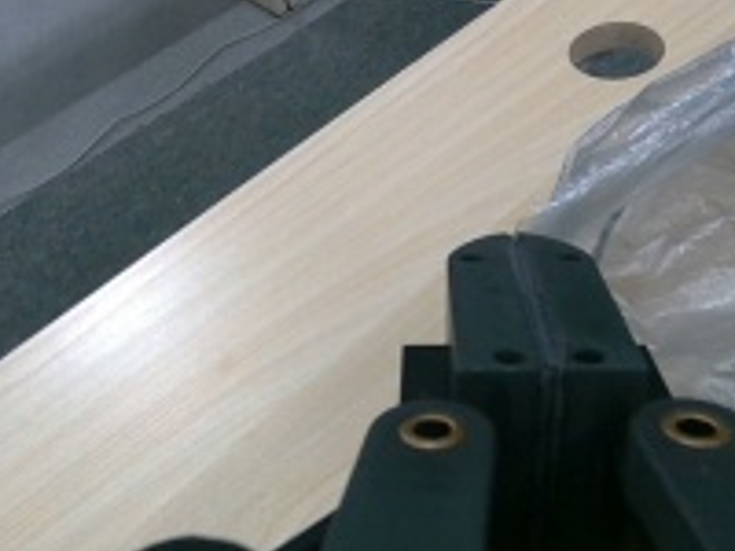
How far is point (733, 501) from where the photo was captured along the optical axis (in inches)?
2.35

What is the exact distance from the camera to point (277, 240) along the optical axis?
1.245 ft

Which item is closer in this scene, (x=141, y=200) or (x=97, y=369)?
(x=97, y=369)

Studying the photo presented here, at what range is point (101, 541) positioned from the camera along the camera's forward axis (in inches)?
11.95

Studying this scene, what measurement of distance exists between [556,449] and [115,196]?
1476 millimetres

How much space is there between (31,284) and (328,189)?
43.83 inches

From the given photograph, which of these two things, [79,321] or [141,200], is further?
[141,200]

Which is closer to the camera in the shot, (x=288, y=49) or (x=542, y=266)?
(x=542, y=266)

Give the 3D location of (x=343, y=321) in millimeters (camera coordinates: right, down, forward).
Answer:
(-9, 19, 339)

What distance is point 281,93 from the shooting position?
5.120 feet

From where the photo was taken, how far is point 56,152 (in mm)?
1602

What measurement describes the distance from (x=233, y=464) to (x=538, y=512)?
240 mm

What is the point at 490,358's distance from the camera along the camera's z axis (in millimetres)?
82

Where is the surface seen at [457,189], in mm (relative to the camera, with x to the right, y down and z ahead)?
(43, -41, 373)

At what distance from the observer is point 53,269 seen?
1387 millimetres

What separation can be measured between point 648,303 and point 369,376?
0.189 meters

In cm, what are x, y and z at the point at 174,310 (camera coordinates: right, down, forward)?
(-8.4, 1.5, 36.7)

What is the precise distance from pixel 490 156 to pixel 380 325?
0.348ft

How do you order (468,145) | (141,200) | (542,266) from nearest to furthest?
(542,266)
(468,145)
(141,200)

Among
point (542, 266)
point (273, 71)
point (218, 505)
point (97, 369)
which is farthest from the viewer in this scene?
point (273, 71)

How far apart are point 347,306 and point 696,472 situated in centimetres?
28.3

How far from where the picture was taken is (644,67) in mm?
400

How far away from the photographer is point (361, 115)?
0.424 meters
